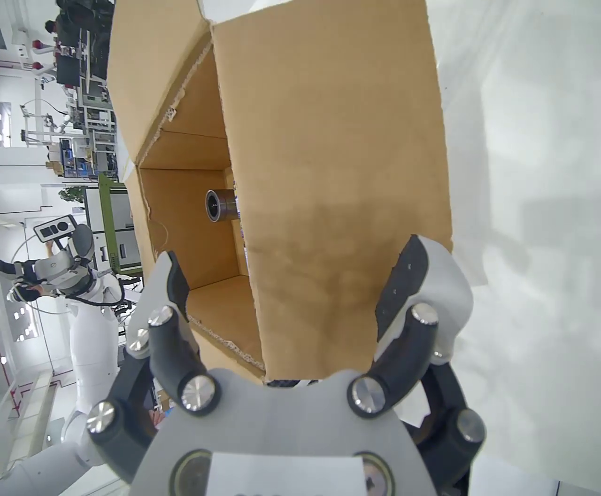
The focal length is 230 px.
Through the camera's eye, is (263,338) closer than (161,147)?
Yes

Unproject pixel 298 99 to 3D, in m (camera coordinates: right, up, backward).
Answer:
(0.002, 0.077, -0.125)

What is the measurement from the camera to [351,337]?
0.147 meters

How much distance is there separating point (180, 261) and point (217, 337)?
0.215m

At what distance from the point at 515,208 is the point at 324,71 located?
0.169 metres

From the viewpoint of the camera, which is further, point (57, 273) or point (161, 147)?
point (57, 273)

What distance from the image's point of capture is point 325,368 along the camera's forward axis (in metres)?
0.151

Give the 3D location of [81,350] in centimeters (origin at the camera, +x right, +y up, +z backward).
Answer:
(-43.3, -23.4, -42.3)

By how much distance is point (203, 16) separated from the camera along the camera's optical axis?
12.2cm

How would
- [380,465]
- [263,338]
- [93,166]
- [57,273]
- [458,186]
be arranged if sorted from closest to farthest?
1. [380,465]
2. [263,338]
3. [458,186]
4. [57,273]
5. [93,166]

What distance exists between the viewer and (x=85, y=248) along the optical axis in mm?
358

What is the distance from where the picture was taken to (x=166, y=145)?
28.6 cm

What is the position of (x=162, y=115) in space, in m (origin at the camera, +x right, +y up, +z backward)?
(-0.133, 0.122, -0.220)

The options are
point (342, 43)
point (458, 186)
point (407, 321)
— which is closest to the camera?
point (407, 321)

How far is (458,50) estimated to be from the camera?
0.527 ft

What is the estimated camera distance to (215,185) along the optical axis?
0.433m

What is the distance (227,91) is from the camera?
0.415ft

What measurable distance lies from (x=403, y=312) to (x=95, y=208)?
2103mm

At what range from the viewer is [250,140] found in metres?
0.129

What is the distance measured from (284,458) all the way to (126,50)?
13.41 inches

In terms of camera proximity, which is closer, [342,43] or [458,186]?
[342,43]

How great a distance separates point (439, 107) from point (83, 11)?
14.504ft

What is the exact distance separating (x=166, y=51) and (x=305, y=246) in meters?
0.184
